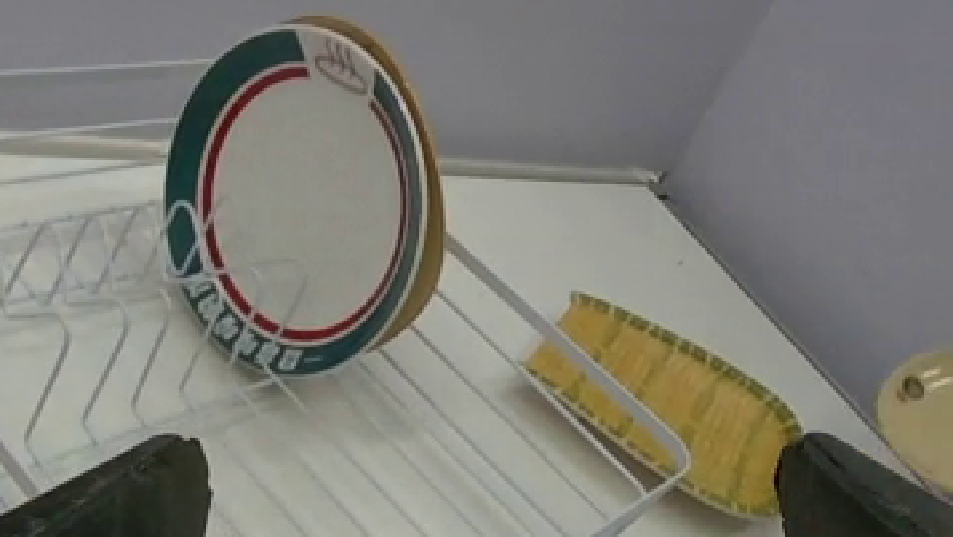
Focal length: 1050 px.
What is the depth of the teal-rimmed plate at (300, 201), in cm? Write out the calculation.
Physical span ≈ 19.5 cm
Edges: (245, 42), (351, 358)
Span in pixels = √((351 − 245)² + (358 − 42)²) = 333 px
Distance = focal length × physical span ÷ span in pixels = 1050 × 19.5 ÷ 333 = 61.5 cm
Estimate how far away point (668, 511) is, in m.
0.707
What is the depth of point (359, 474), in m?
0.610
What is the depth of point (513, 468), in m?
0.672
